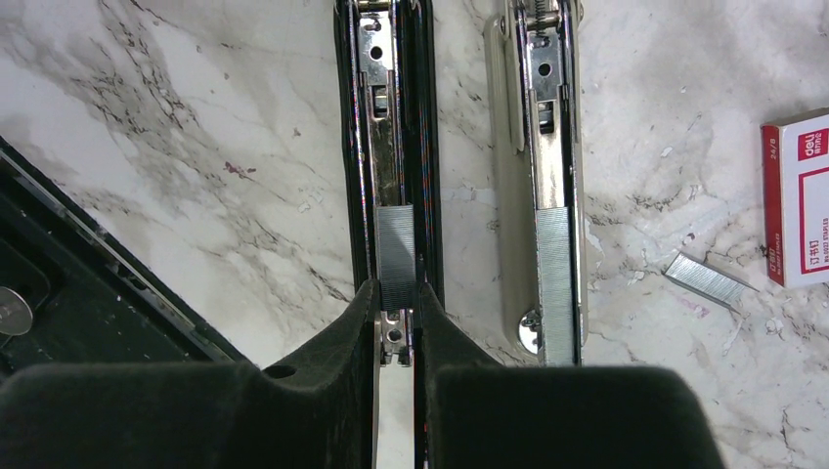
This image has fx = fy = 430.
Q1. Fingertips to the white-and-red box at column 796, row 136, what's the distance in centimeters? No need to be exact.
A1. 15 centimeters.

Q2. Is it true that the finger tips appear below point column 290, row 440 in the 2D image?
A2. No.

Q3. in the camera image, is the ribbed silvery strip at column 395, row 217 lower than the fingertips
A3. No.

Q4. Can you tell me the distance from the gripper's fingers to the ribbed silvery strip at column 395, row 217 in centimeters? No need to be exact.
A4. 3 centimeters.

